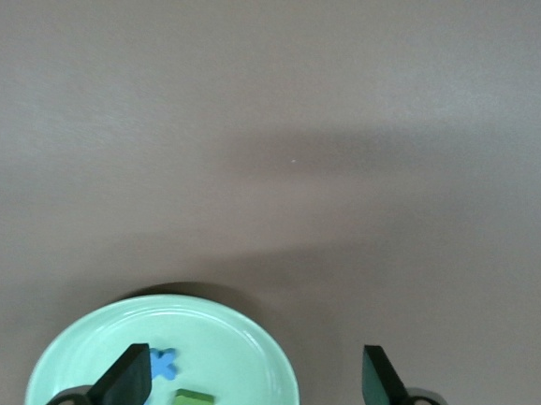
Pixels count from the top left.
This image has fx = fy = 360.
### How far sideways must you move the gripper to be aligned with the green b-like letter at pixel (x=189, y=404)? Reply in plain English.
Roughly 2.4 inches left for the green b-like letter at pixel (x=189, y=404).

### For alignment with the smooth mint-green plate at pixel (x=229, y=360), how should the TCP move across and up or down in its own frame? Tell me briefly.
Move 1.2 inches left and 2.2 inches down.

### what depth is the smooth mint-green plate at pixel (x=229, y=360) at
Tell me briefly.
11.6 inches.

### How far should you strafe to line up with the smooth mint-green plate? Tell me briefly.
That's 1.2 inches left.

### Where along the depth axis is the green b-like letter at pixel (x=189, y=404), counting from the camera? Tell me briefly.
Estimated at 11.4 inches.

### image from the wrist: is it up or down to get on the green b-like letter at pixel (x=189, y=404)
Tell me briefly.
That's a move down.

